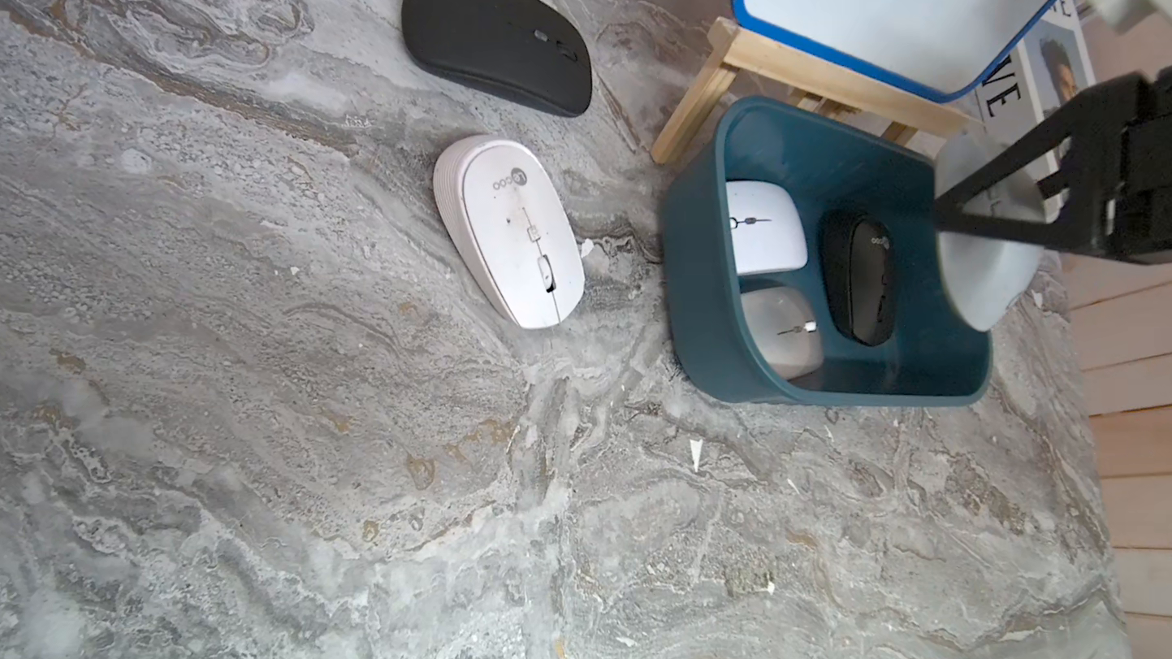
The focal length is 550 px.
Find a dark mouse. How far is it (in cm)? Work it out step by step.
Location: (483, 36)
Edge pixels: (402, 6), (590, 70)
Span in pixels = √((590 - 402)² + (70 - 6)²) = 199 px
True span ≈ 10.6 cm
Depth = focal length · true span / span in pixels = 550 · 10.6 / 199 = 29.3 cm
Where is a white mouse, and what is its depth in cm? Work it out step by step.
Location: (499, 205)
Edge pixels: (461, 255), (561, 205)
Span in pixels = √((561 - 461)² + (255 - 205)²) = 112 px
True span ≈ 5.8 cm
Depth = focal length · true span / span in pixels = 550 · 5.8 / 112 = 28.5 cm
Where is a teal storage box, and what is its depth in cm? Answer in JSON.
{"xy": [835, 167], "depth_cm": 36.4}
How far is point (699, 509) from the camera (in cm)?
31.8
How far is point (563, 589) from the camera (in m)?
0.273
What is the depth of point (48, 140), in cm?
21.2
